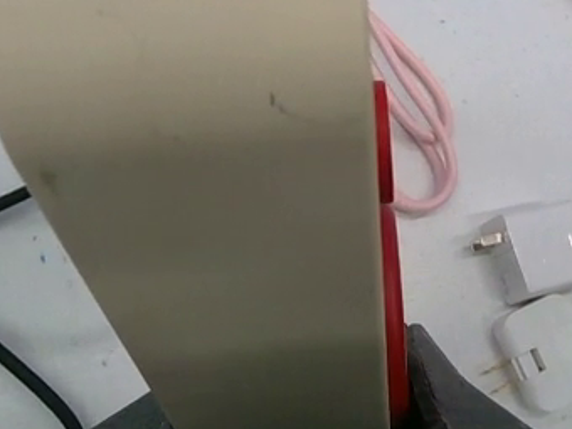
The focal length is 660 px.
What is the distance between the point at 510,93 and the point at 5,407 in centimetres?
36.7

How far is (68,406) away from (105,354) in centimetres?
3.0

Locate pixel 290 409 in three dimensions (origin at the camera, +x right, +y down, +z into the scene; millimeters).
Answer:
(1, 24, 82)

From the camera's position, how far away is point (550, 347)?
0.386m

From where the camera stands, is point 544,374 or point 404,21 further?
point 404,21

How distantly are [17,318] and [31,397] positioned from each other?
4.0 centimetres

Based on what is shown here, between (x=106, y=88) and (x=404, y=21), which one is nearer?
(x=106, y=88)

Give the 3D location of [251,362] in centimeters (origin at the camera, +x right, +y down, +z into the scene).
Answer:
(-0.4, 1.7, 7.4)

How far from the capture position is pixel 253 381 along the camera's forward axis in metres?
0.077

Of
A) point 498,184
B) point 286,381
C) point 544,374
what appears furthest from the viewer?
point 498,184

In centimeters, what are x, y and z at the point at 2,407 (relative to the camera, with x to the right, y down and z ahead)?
(-13.6, 9.3, 32.9)

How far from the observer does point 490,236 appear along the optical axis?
1.309 feet

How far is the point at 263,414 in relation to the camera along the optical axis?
0.083 m

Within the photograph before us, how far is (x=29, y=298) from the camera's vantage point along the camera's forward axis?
0.347 metres

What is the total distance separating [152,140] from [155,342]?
27 mm

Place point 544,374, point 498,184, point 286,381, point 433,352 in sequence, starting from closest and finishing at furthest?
point 286,381 → point 433,352 → point 544,374 → point 498,184

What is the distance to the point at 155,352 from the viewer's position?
7.3 centimetres

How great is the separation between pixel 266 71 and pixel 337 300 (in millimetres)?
25

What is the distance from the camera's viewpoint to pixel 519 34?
0.474 meters

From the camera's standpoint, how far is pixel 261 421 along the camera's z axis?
0.084 metres

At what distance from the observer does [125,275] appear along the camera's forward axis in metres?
0.063

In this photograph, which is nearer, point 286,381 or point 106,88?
point 106,88

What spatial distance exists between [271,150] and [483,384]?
369 mm
